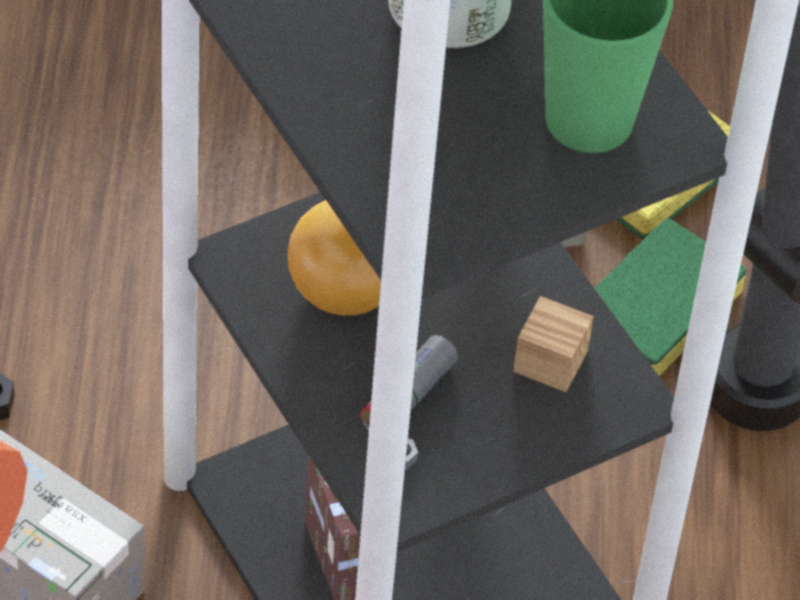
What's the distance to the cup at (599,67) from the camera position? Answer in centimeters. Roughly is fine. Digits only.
168
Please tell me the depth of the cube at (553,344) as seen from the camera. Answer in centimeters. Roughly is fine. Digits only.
192
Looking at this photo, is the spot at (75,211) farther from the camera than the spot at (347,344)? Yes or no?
yes
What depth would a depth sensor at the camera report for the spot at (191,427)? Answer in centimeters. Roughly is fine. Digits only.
213
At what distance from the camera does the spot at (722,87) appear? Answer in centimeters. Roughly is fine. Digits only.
243
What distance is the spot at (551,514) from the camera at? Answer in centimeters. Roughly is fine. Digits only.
218
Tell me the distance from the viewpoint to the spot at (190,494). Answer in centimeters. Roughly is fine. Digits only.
218
